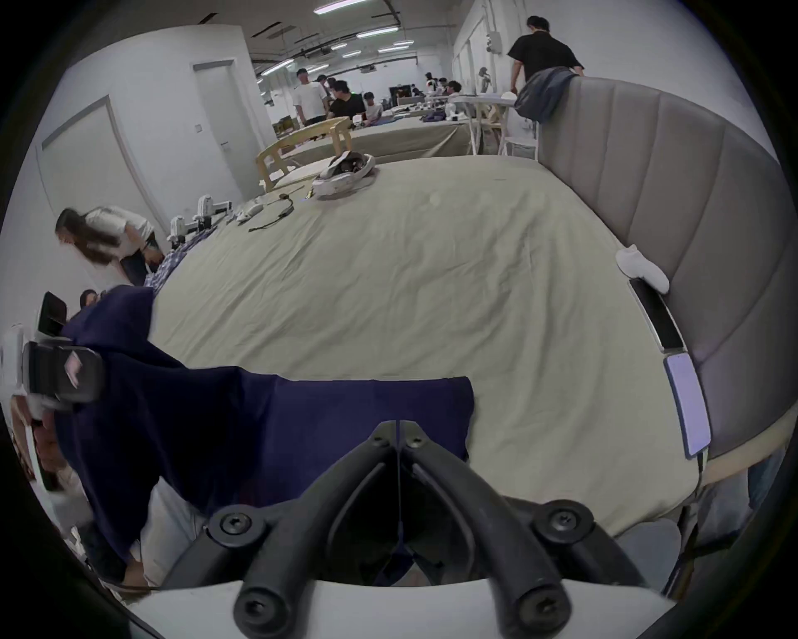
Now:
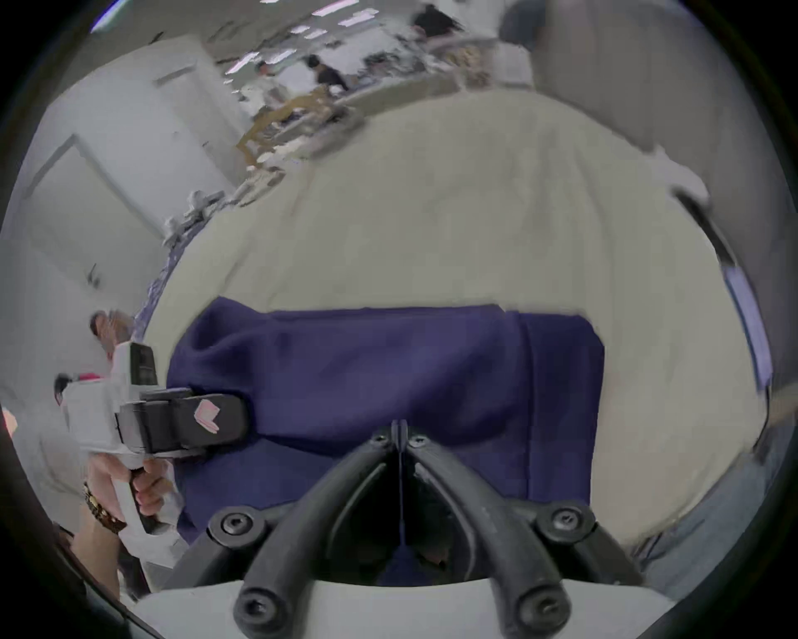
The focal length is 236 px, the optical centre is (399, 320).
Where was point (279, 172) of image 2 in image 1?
[289, 204]
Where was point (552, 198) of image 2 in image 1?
[517, 289]
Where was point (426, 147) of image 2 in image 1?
[422, 217]
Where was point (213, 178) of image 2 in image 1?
[224, 182]
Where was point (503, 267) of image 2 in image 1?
[457, 351]
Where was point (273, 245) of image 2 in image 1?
[274, 284]
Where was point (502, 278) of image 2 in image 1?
[454, 361]
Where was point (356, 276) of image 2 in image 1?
[341, 336]
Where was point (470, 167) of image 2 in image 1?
[454, 248]
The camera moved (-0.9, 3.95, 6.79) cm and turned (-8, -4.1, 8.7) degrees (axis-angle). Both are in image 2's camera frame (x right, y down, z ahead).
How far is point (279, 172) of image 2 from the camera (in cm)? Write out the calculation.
Same point in image 1: (289, 204)
Lens distortion: too large to triangulate
Depth by eye ~ 70.2 cm
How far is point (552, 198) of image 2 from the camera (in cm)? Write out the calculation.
Same point in image 1: (517, 289)
Lens distortion: too large to triangulate
Depth by eye ~ 24.3 cm
